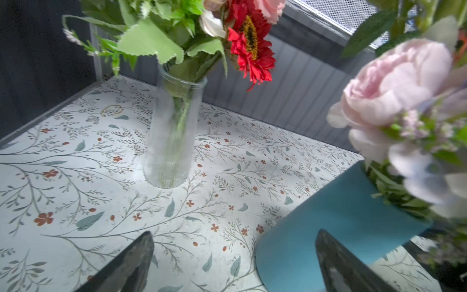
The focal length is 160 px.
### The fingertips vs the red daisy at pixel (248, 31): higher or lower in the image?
lower

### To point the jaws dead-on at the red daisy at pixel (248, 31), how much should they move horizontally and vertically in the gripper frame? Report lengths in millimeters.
20 right / 112 up

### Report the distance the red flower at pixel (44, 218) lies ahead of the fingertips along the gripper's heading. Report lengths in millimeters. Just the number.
98

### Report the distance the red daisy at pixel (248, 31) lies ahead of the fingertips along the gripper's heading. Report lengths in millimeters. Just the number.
154

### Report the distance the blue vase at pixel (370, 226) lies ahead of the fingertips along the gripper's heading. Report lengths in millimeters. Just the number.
40

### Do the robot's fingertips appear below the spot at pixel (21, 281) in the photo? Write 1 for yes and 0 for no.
0

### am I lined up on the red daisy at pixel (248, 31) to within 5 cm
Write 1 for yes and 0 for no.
0

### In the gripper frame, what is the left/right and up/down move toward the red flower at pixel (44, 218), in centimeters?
25.3 left / 9.2 down

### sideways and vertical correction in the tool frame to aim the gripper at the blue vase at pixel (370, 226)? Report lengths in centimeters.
12.6 right / 4.1 down

